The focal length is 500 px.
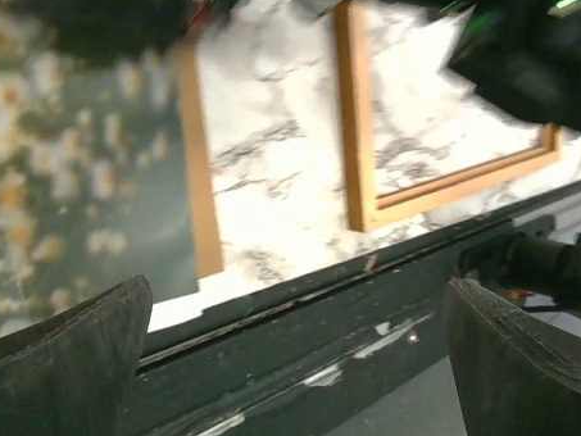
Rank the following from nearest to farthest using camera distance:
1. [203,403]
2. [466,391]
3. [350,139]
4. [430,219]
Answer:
[466,391] → [203,403] → [350,139] → [430,219]

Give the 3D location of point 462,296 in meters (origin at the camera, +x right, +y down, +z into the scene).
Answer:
(0.044, 0.020, 0.126)

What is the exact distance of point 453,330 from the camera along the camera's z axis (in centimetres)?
13.4

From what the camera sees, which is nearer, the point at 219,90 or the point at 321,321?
the point at 219,90

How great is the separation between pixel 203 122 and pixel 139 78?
1.80 inches

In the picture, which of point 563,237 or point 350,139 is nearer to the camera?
point 350,139

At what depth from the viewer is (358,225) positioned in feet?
1.315

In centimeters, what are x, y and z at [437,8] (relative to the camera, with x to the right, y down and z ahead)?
(6.6, -9.3, 22.0)

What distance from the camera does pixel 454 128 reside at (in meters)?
0.478

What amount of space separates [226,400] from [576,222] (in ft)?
1.847

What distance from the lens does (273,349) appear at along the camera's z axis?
386 mm

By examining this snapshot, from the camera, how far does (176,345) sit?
1.092 feet

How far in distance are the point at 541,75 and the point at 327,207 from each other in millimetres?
210

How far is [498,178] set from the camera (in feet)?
1.660

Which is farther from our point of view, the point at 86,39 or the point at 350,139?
the point at 350,139

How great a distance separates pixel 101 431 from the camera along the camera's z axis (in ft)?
0.378

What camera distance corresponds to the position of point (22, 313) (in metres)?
0.271

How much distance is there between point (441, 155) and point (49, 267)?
34.7 cm

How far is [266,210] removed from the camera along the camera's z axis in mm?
360

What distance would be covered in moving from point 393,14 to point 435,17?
190 mm

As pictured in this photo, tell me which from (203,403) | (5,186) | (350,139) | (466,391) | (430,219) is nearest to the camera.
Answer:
(466,391)

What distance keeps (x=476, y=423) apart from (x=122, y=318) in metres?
0.090

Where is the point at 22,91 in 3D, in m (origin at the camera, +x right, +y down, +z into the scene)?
(-0.132, -0.062, 0.255)
